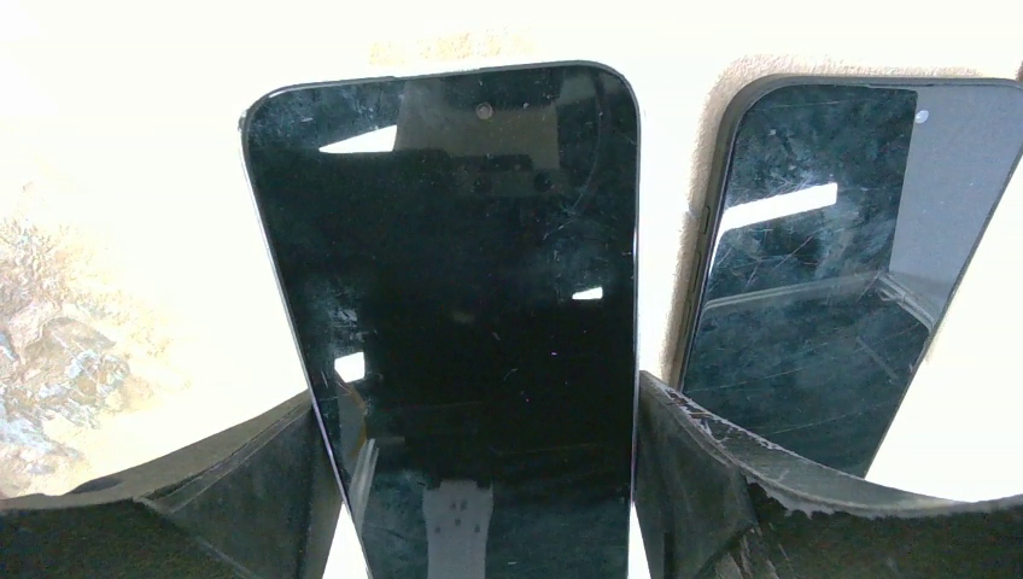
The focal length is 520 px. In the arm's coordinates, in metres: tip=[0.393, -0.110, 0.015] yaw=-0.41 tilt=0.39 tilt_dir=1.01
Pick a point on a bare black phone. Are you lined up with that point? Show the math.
Bare black phone: pixel (459, 303)
Going straight down, the gripper lands at: (492, 382)
Offset right in the image ≈ -0.007 m
Offset up in the image ≈ 0.037 m
Image right, in the arm's axes = (cos(yaw), sin(yaw)) = (cos(-0.41), sin(-0.41)) = (0.917, -0.399)
Image up, in the arm's axes = (-sin(yaw), cos(yaw)) = (0.399, 0.917)
Move = offset right · image right + offset up · image up = -0.007 · (0.917, -0.399) + 0.037 · (0.399, 0.917) = (0.008, 0.037) m
Goal = tip + move = (0.393, -0.110) + (0.008, 0.037) = (0.401, -0.073) m
Length of the move = √(0.008² + 0.037²) = 0.038 m
Lined up (within 0.02 m)? 0.038 ≥ 0.02, so no
